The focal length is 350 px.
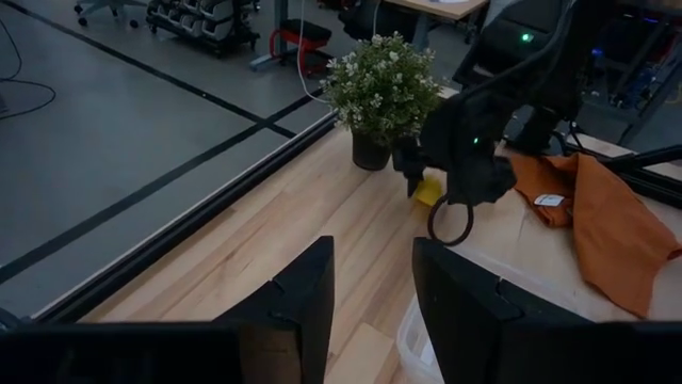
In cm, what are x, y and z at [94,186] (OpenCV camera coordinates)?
(-127.0, -4.6, 174.0)

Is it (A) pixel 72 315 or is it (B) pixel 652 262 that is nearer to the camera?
(A) pixel 72 315

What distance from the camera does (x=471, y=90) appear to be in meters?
0.35

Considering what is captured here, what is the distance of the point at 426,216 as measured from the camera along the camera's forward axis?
55.2 cm

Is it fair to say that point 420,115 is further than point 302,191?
No

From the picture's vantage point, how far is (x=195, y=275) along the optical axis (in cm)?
42.4

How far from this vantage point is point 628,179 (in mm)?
668

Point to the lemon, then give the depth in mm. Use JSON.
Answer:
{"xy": [427, 191], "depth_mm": 555}

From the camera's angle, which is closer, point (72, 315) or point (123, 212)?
point (72, 315)

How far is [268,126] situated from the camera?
2.32 meters

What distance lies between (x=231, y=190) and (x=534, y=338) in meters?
0.51

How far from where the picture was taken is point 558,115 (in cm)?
67.3

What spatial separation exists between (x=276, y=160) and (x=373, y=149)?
166 millimetres

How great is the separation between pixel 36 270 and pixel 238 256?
4.708 feet

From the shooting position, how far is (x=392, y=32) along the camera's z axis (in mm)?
2589

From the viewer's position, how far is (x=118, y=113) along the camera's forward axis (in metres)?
2.24

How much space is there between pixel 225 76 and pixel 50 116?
1.20 meters

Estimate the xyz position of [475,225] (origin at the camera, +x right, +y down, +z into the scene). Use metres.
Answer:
(0.210, 0.048, 0.547)
